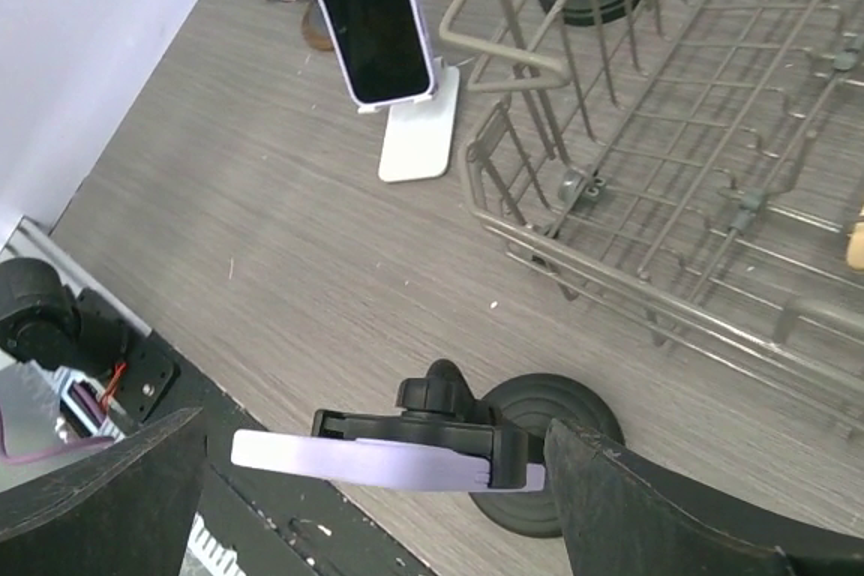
Moving straight along its axis, the tool tip reaches the level of the dish rack at (665, 155) after 30.0 cm.
The gap from the gripper tips to the phone stand at (416, 152) is around 42.1 cm.
The side offset from the fingertips to the dish rack at (665, 155) works out to 20.4 cm right.
